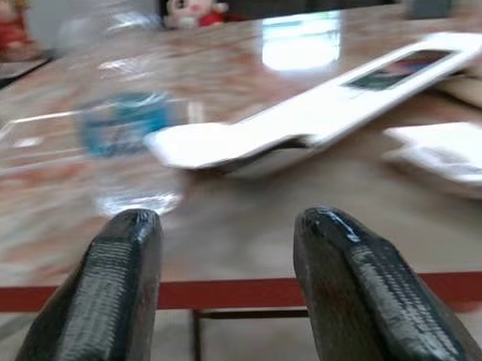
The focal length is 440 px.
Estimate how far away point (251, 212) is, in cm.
25.8
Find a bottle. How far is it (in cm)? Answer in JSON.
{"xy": [105, 44], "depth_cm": 22.8}
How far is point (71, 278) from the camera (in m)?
0.067
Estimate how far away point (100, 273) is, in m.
0.066
